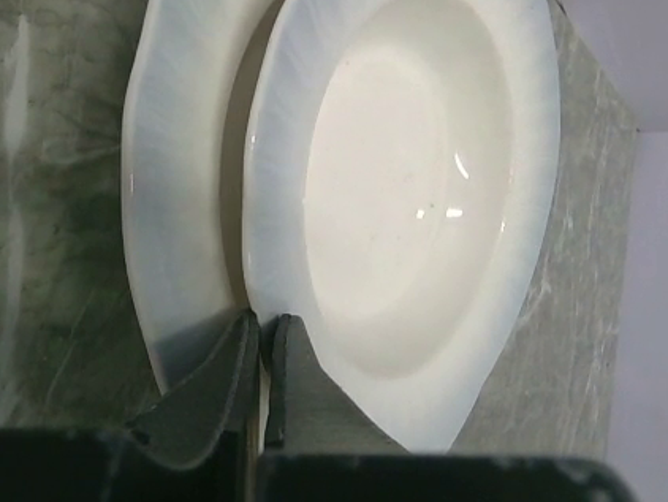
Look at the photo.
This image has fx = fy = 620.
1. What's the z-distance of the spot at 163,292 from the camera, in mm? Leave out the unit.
140
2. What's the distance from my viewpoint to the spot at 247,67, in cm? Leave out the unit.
15.3
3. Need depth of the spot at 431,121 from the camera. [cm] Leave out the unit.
24.1
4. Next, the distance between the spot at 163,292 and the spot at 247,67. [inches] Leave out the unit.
2.3
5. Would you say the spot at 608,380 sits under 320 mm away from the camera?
no
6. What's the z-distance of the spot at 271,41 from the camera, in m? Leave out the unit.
0.150
